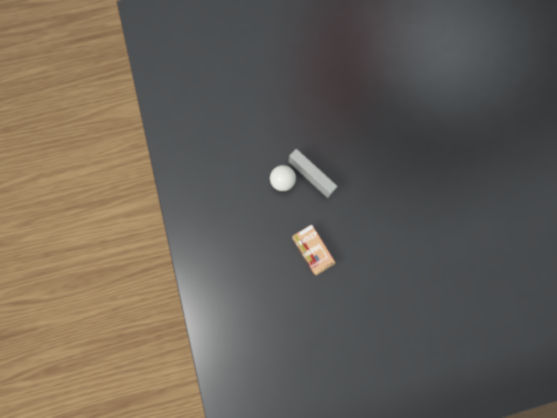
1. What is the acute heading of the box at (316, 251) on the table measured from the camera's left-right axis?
59°
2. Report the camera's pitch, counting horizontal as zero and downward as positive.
80°
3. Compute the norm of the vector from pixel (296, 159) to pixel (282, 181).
0.04 m
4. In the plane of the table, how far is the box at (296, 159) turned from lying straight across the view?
44°
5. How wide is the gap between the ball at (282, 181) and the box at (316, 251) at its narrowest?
0.07 m
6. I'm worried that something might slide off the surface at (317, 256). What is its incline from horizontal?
0°
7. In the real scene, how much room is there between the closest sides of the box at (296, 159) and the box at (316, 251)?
0.06 m
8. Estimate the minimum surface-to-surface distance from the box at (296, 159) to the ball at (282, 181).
0.01 m
